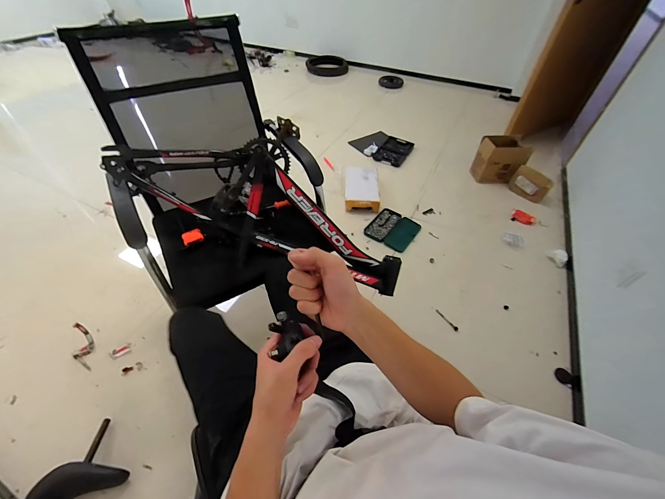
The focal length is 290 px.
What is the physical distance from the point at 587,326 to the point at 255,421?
1178mm

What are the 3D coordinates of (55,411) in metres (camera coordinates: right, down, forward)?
(-0.922, 0.540, 0.969)

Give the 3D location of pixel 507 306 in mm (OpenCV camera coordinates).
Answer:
(766, 251, 1276)

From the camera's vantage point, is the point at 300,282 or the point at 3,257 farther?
the point at 3,257

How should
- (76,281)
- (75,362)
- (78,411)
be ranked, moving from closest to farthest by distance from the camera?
(78,411), (75,362), (76,281)

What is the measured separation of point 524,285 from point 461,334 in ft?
1.302

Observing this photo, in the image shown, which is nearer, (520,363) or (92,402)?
(92,402)

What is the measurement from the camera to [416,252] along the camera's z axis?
1466 mm

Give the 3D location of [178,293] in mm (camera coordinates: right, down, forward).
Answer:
(-416, 119, 788)

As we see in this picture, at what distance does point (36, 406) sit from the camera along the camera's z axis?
38.77 inches

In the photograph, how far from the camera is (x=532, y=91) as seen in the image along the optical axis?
177.5 cm

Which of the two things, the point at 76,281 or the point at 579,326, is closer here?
the point at 579,326

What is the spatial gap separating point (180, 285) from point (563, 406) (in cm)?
136.6

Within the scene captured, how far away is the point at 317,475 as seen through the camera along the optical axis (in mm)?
341

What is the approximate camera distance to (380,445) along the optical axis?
36.2cm

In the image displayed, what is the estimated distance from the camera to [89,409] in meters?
0.963

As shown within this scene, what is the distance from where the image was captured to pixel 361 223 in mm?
1588

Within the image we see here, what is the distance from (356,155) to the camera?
6.663ft

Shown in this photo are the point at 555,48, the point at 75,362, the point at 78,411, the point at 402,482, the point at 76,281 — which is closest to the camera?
the point at 402,482

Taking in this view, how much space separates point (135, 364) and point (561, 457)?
125.8cm

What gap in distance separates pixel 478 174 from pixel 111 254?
2.096m

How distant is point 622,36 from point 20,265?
3544 mm

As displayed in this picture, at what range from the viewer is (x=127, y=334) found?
1159mm
